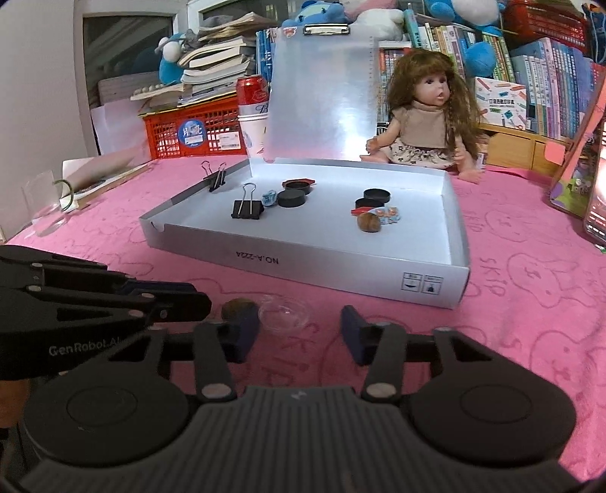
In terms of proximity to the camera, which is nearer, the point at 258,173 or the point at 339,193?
the point at 339,193

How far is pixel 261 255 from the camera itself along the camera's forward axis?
211mm

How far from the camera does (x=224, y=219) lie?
12.45 inches

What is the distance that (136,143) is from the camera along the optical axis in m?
0.71

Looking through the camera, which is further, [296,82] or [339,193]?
[296,82]

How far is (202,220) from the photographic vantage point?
0.32 metres

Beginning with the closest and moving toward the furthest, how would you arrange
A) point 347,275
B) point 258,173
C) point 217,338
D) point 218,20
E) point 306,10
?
point 217,338 < point 347,275 < point 258,173 < point 306,10 < point 218,20

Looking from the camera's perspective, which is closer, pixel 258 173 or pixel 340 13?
pixel 258 173

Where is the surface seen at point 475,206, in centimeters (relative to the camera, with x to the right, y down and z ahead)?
(22.9, -4.7, 31.7)

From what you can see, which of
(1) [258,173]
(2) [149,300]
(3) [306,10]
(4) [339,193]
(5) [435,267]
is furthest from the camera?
(3) [306,10]

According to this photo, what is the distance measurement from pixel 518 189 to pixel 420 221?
267mm

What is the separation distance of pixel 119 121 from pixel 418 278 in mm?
838

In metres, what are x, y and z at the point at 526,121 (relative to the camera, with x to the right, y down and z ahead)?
(0.458, -0.242, 0.393)

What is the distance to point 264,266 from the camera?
0.22m

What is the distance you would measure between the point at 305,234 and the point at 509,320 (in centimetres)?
19.8

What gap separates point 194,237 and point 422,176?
28.9 centimetres

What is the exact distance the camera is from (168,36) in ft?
2.35

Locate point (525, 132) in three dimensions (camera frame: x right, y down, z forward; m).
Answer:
(0.450, -0.218, 0.398)

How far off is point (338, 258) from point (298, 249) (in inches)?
1.14

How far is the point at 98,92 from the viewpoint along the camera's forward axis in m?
0.56

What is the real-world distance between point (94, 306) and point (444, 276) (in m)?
0.19

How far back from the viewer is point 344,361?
0.15 metres

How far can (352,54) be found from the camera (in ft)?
1.57
